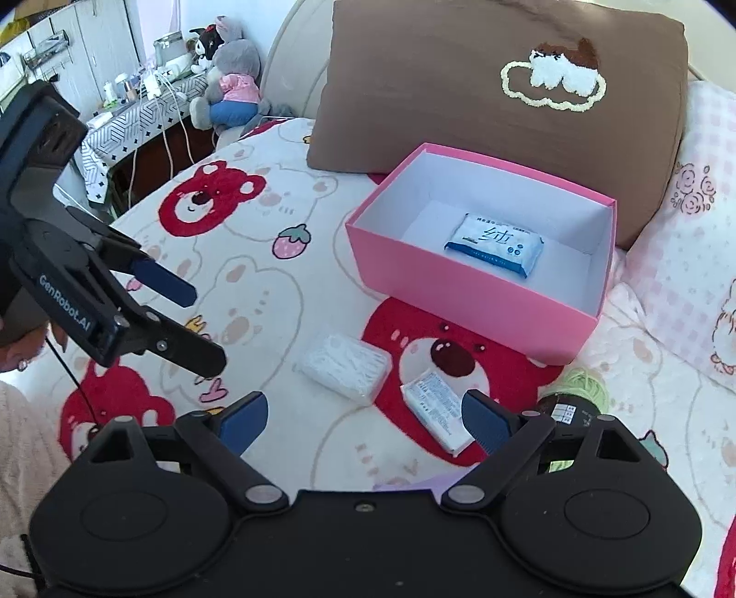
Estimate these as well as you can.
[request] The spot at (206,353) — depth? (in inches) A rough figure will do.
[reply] 6 in
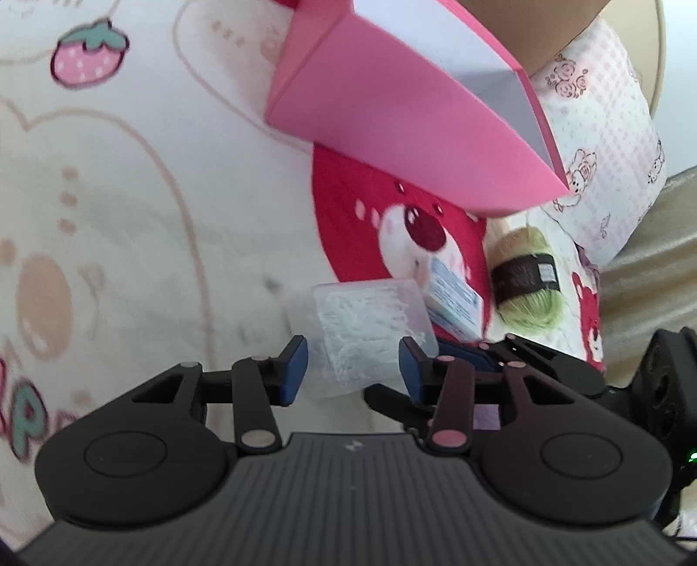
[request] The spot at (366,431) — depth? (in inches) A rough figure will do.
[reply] 7 in
